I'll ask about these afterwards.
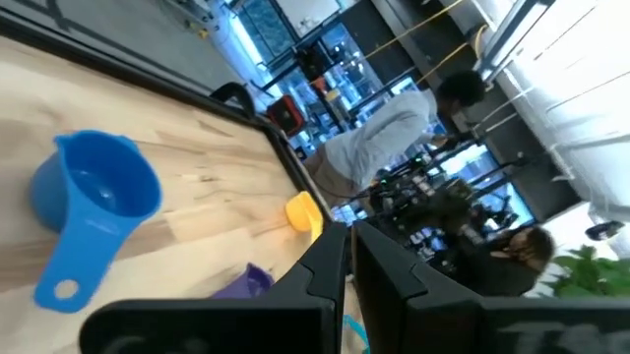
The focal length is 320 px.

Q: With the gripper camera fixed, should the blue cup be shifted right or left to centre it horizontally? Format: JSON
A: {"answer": "right"}
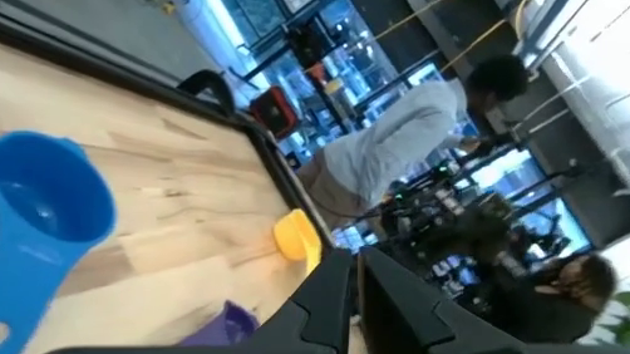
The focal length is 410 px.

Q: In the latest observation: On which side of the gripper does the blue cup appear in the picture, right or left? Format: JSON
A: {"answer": "left"}
